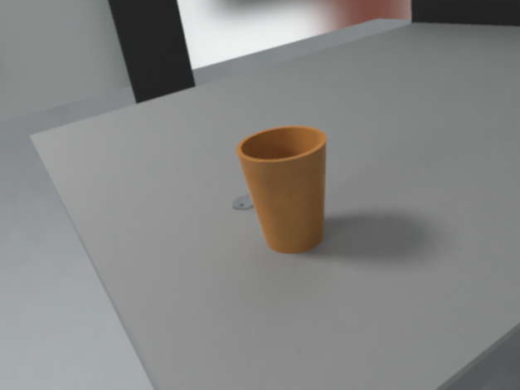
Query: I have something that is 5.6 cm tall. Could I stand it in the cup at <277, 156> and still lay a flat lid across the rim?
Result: Yes
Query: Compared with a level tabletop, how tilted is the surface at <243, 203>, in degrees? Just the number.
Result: 2
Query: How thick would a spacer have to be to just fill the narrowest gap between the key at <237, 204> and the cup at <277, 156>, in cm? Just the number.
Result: 4.5
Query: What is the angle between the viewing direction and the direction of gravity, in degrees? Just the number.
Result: 62
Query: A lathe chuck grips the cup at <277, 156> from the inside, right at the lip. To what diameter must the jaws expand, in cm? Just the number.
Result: 6.5
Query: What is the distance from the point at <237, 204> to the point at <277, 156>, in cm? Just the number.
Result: 8.8
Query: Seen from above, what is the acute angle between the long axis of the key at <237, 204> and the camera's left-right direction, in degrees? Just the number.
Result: 71
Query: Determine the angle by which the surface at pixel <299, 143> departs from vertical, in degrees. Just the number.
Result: 6
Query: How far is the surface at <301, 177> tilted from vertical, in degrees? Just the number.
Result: 6
